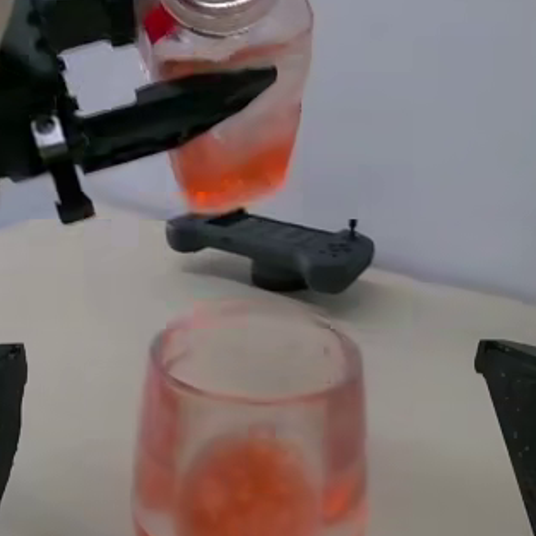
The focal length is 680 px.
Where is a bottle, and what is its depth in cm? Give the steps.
Location: (225, 5)
Edges: (150, 72), (312, 27)
Size in the image = √((312 - 150)² + (72 - 27)²) = 168 px
Real size ≈ 5.7 cm
Depth = focal length × real size / size in the image = 680 × 5.7 / 168 = 23.1 cm
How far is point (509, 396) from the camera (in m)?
0.096
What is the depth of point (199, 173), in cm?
27.1
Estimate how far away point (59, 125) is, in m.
0.213
